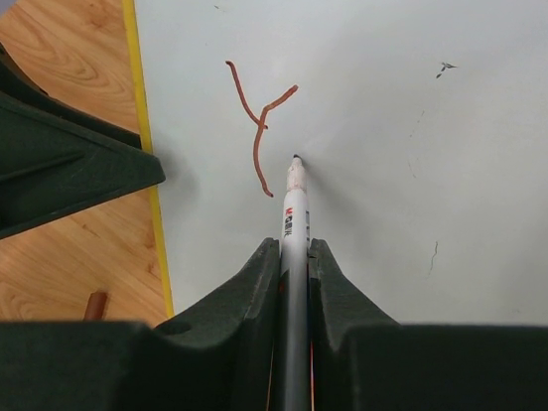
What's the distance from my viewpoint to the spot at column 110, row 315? 36.7 centimeters, roughly.
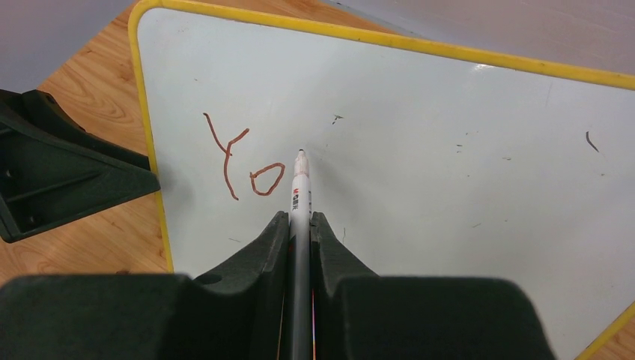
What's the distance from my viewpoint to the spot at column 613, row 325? 21.1 centimeters, roughly.
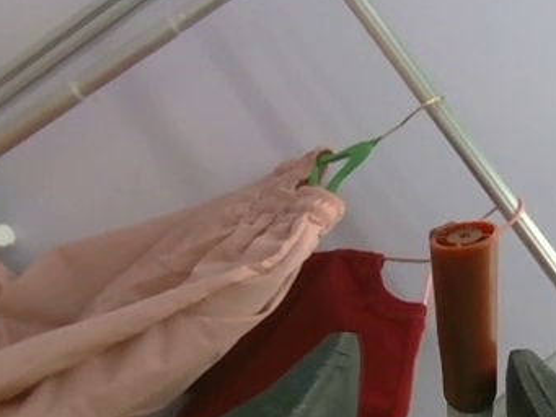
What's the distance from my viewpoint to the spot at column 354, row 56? 87.9 centimeters, roughly.
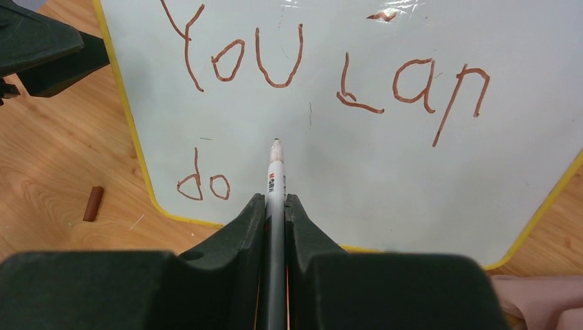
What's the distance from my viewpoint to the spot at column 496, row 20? 16.2 centimeters, roughly.
